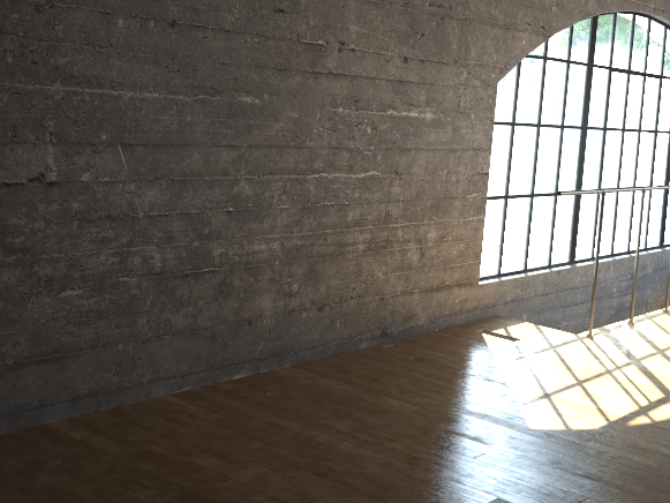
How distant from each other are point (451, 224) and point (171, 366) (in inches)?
76.9

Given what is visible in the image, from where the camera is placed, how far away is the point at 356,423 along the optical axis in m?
4.08

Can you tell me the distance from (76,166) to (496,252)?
1728cm

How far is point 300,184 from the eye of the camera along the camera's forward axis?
182 inches

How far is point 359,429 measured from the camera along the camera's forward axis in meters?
4.01

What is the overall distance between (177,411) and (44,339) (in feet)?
1.96

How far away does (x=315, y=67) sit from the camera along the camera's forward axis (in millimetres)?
4558

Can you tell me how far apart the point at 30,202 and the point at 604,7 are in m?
4.37

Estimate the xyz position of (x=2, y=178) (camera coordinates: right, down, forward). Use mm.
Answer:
(-1103, -251, 3520)

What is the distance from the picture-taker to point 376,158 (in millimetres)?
5007

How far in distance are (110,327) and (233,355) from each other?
0.69 meters

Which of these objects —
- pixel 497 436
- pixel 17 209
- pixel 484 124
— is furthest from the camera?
pixel 484 124

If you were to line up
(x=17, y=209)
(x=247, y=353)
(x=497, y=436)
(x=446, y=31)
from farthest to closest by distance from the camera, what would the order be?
(x=446, y=31), (x=247, y=353), (x=497, y=436), (x=17, y=209)

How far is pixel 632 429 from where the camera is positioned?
4235 mm

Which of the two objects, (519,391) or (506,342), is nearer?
(519,391)

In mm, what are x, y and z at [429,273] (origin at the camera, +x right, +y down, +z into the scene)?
(508, 120, 5526)

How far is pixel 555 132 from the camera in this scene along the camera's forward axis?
112 feet

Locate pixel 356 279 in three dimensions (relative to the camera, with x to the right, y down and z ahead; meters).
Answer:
(0.11, 0.13, 5.06)

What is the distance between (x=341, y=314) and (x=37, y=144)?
1.90 metres

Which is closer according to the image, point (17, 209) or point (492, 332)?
point (17, 209)

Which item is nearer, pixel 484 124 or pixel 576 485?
pixel 576 485

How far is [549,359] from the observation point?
524 cm

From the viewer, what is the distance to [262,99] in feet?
14.3
